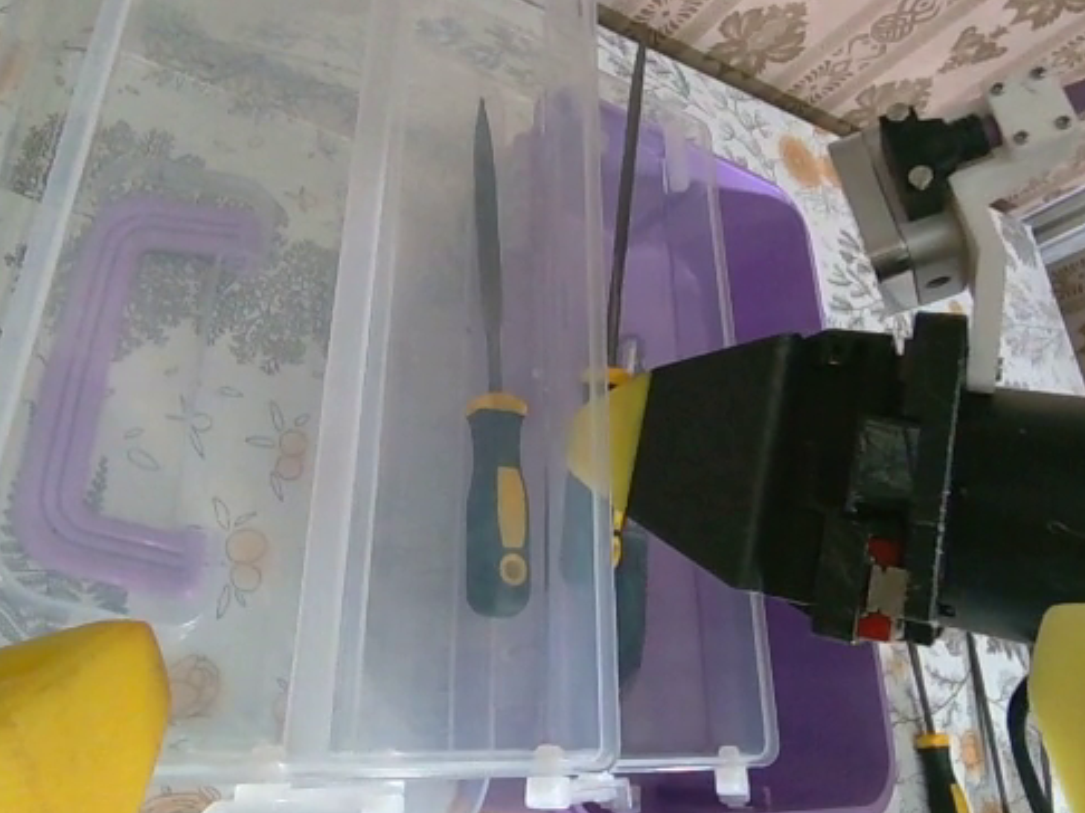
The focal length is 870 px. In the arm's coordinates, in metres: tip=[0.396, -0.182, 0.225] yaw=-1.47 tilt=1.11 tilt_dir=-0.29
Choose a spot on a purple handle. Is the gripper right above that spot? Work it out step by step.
Purple handle: at (65, 537)
Where the gripper would land: (314, 726)
Gap right in the image ≈ -0.034 m
Gap up in the image ≈ 0.059 m
Image right, in the arm's axes = (cos(yaw), sin(yaw)) = (cos(-1.47), sin(-1.47)) = (0.101, -0.995)
Image up, in the arm's axes = (-sin(yaw), cos(yaw)) = (0.995, 0.101)
Move = gap right · image right + gap up · image up = -0.034 · (0.101, -0.995) + 0.059 · (0.995, 0.101) = (0.055, 0.040) m
Target = tip + move = (0.396, -0.182) + (0.055, 0.040) = (0.451, -0.142) m
Distance to move = √(0.055² + 0.040²) = 0.068 m
Lined up (within 0.02 m)? 0.068 ≥ 0.02, so no
